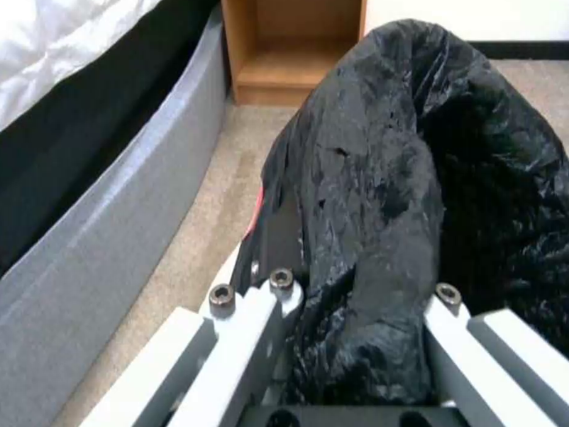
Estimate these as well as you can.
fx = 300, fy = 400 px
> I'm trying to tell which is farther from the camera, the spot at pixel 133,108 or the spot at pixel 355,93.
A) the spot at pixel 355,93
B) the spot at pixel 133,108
B) the spot at pixel 133,108
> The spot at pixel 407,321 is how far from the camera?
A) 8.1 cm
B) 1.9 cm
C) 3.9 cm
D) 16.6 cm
A) 8.1 cm
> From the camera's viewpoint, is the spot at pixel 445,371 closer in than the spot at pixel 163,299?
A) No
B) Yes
B) Yes
